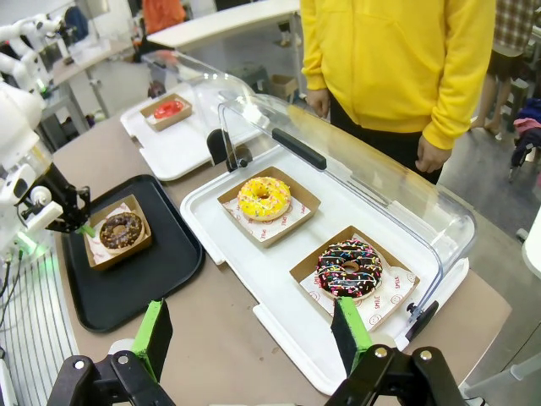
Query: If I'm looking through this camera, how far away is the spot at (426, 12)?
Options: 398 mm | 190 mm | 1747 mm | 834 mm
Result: 398 mm
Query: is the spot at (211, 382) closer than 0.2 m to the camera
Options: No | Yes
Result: No
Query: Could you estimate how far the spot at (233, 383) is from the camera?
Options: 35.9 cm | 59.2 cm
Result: 35.9 cm
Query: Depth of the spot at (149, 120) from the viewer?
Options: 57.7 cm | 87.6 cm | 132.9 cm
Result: 87.6 cm
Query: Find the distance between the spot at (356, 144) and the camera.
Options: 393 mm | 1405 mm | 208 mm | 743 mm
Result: 393 mm
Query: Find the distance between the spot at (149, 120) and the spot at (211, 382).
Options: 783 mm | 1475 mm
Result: 783 mm
